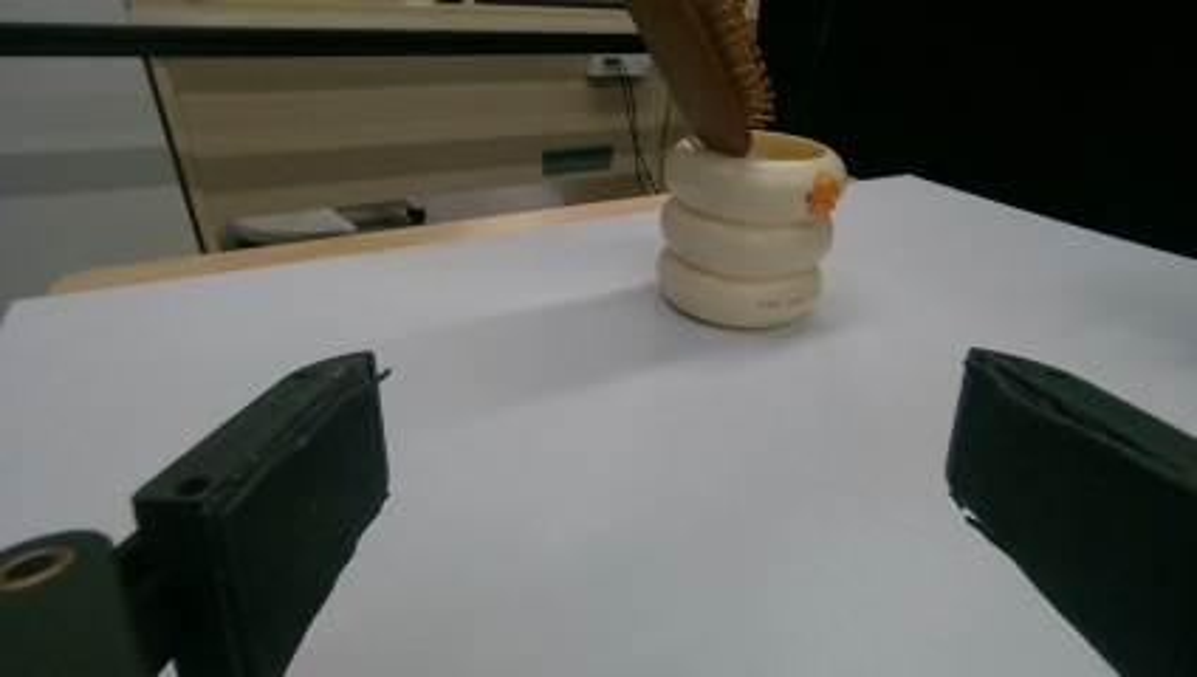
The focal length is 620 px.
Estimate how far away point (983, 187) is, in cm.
138.3
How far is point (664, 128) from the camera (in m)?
1.73
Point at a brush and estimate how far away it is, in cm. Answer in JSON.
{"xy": [707, 63], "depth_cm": 28.5}
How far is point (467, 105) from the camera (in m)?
1.44
